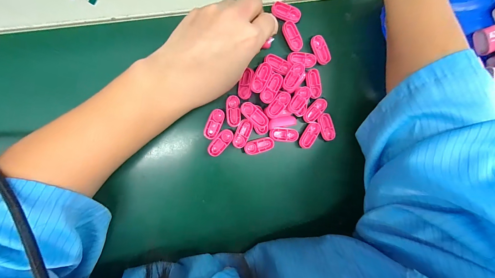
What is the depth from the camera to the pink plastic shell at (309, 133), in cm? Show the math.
Edge pixels: (317, 122), (302, 148)
Real span parallel to the image plane ~ 3.6 cm
Span in the image = sqrt((317 - 302)**2 + (148 - 122)**2) = 30 px
Focal length ~ 220 px
Depth = focal length * real span / span in the image = 220 * 3.6 / 30 = 26.4 cm
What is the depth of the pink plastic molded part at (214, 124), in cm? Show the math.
Edge pixels: (220, 109), (208, 139)
Real span parallel to the image plane ~ 3.5 cm
Span in the image = sqrt((220 - 208)**2 + (139 - 109)**2) = 32 px
Depth = focal length * real span / span in the image = 220 * 3.5 / 32 = 24.1 cm
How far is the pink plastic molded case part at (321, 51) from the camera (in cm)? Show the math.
Edge pixels: (314, 35), (327, 63)
Real span parallel to the image plane ~ 3.6 cm
Span in the image = sqrt((327 - 314)**2 + (63 - 35)**2) = 31 px
Depth = focal length * real span / span in the image = 220 * 3.6 / 31 = 25.5 cm
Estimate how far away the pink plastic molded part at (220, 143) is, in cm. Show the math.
Edge pixels: (231, 130), (209, 155)
Real span parallel to the image plane ~ 3.6 cm
Span in the image = sqrt((231 - 209)**2 + (155 - 130)**2) = 33 px
Depth = focal length * real span / span in the image = 220 * 3.6 / 33 = 24.0 cm
